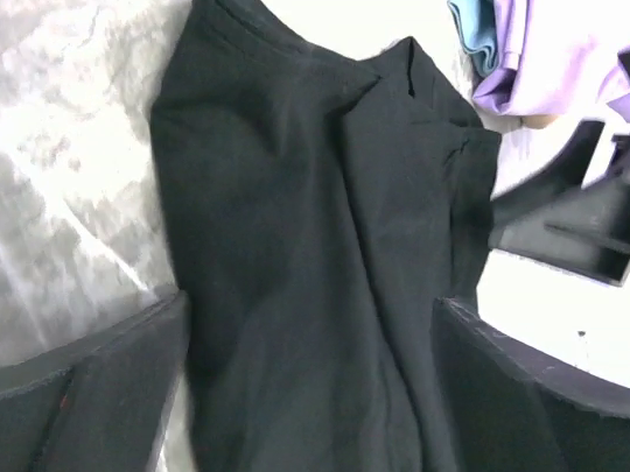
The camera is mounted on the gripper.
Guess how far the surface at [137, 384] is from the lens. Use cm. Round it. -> Close to 11 cm.
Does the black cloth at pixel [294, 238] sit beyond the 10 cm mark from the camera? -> yep
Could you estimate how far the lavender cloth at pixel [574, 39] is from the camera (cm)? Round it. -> Roughly 33 cm.
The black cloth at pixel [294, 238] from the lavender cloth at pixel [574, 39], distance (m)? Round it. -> I get 0.29 m.
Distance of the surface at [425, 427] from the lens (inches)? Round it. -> It's about 10 in away.
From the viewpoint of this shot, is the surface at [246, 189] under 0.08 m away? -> nope
